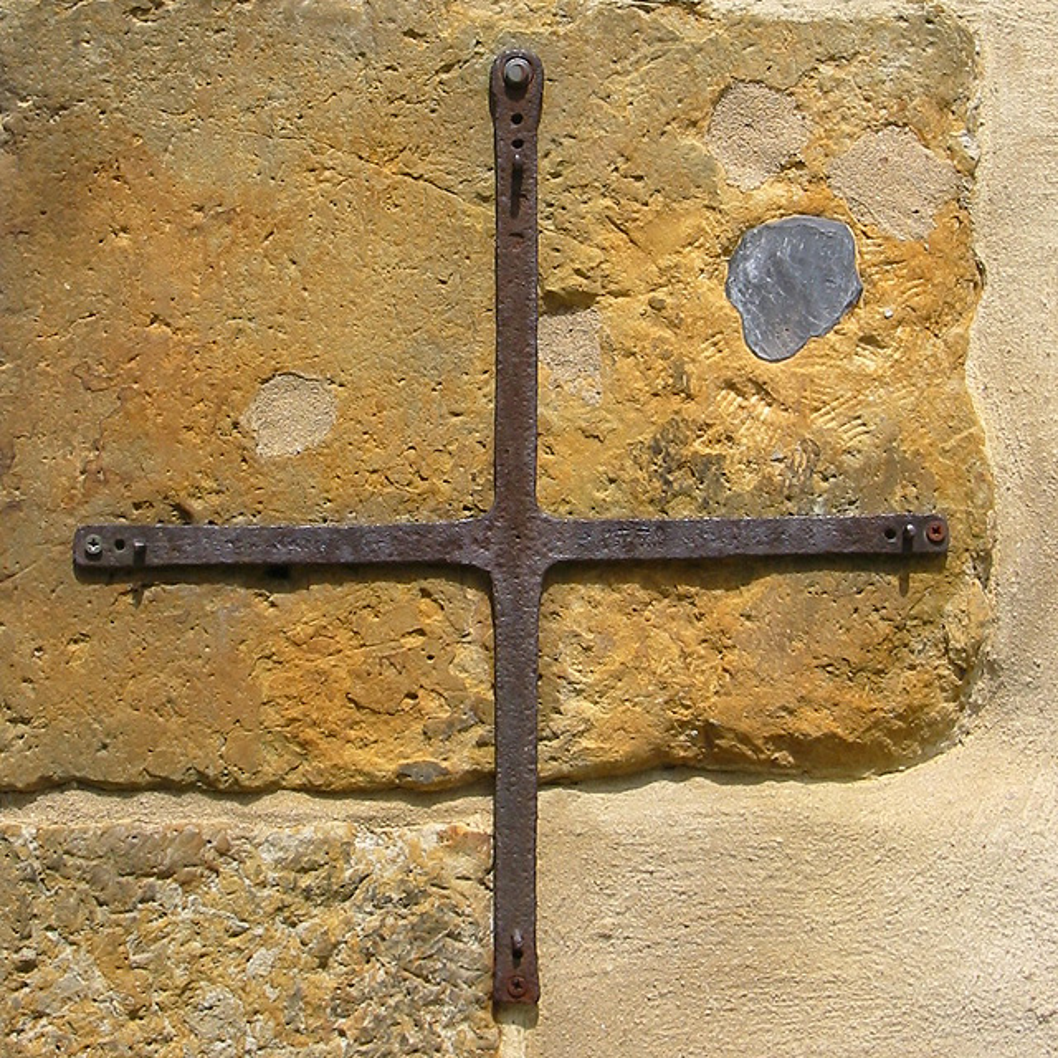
### Check: the vertical iron bar at pixel (516, 521) nearer than 27 in to camera? (Y/N)
N

### In this picture, how far from the camera is pixel (949, 467)?
Around 44.6 in

### Tell me how far it is between the iron cross at pixel (509, 526) and the vertical iron bar at pixel (516, 521).
Around 0.2 in

### In this photo, does the horizontal iron bar at pixel (498, 546) lie less than 21 in from the point the shot was taken from? (Y/N)
N

### At what distance from the camera does the iron cross at pixel (509, 526) appear?
Around 43.7 in

